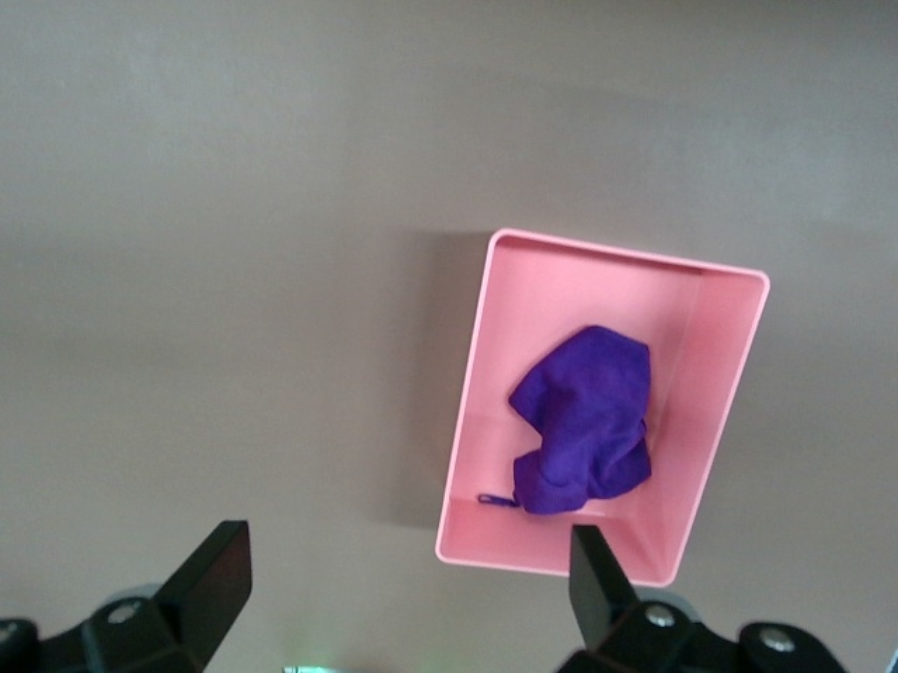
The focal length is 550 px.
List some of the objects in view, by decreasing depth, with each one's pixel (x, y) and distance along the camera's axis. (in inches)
- pink plastic bin: [699, 320]; 21.5 in
- purple cloth: [587, 400]; 21.5 in

